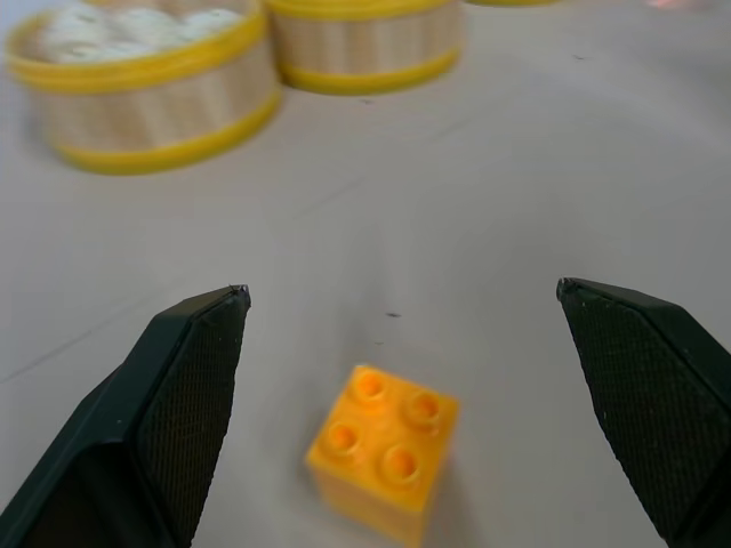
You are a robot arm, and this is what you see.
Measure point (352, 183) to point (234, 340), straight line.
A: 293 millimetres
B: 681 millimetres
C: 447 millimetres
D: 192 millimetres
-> D: 192 millimetres
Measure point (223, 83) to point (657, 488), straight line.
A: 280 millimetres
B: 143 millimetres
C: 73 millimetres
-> A: 280 millimetres
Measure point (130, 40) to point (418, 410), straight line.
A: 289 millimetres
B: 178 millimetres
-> A: 289 millimetres
